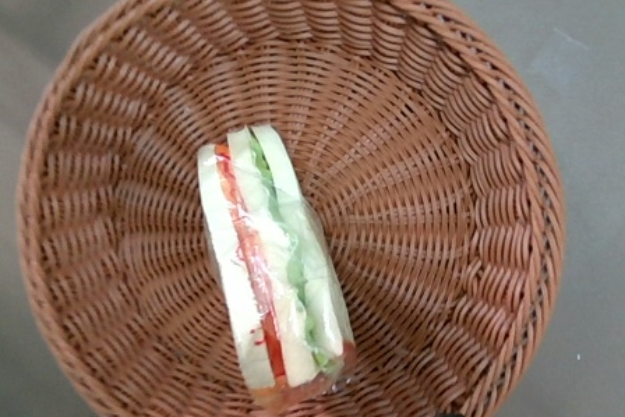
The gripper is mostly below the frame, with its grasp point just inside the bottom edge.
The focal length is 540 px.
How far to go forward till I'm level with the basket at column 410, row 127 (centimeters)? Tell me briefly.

Something like 16.1cm.

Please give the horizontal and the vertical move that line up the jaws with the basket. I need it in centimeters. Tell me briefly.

About 6.8cm to the right and 8.3cm up.

